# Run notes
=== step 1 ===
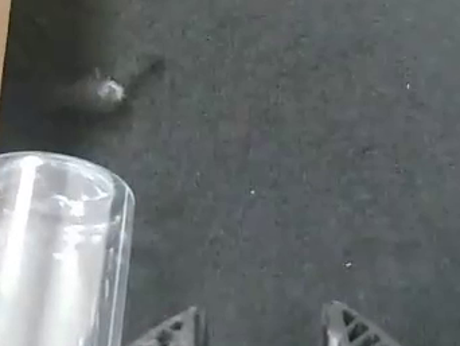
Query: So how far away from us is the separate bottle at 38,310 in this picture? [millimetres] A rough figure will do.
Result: 165 millimeters
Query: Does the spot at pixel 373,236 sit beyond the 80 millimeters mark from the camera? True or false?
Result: True
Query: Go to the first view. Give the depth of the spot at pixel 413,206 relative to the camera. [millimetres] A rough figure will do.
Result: 202 millimeters
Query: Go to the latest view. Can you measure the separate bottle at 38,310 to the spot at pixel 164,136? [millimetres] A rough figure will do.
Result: 69 millimeters
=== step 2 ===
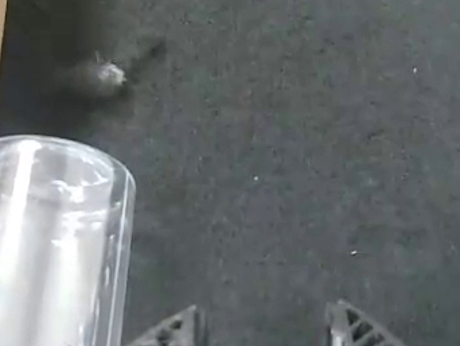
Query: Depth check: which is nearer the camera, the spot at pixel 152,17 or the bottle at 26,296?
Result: The bottle at 26,296
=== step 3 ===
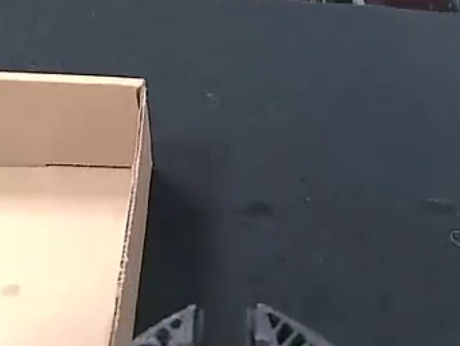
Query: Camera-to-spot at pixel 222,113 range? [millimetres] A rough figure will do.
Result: 319 millimeters
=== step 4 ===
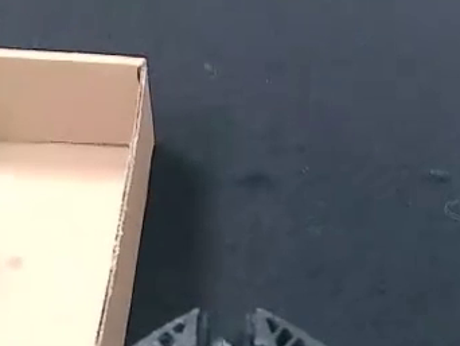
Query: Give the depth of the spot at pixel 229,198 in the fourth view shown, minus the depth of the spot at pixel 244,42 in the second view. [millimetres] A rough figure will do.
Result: 58 millimeters
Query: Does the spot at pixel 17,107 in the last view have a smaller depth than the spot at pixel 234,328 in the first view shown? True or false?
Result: False
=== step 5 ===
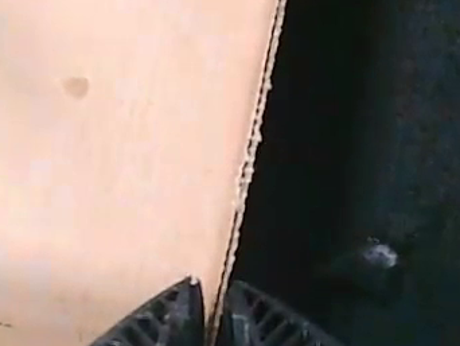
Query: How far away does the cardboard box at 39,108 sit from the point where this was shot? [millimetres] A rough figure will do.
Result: 174 millimeters
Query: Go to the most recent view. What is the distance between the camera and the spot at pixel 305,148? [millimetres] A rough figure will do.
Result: 168 millimeters
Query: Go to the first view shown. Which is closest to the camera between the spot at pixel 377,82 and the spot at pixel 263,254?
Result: The spot at pixel 263,254
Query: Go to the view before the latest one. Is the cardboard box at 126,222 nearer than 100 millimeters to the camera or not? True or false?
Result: False
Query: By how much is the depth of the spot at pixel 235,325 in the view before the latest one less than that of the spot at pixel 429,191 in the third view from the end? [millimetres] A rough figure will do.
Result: 47 millimeters
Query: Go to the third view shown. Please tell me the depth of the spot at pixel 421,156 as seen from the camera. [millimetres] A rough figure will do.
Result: 299 millimeters
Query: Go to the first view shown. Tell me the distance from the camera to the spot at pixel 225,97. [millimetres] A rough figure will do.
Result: 212 millimeters
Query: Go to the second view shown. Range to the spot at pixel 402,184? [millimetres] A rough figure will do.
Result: 200 millimeters
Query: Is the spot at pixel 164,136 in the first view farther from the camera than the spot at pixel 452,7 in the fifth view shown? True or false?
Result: True
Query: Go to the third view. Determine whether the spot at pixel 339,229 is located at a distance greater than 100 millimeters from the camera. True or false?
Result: True
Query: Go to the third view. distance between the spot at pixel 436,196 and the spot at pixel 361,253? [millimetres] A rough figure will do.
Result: 52 millimeters
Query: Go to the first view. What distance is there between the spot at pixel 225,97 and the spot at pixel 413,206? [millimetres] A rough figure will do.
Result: 74 millimeters
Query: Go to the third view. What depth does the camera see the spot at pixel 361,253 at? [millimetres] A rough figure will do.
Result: 259 millimeters
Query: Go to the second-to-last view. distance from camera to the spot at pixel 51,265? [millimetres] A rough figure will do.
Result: 251 millimeters
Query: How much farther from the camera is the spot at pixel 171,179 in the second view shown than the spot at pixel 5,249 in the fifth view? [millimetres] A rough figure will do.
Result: 26 millimeters
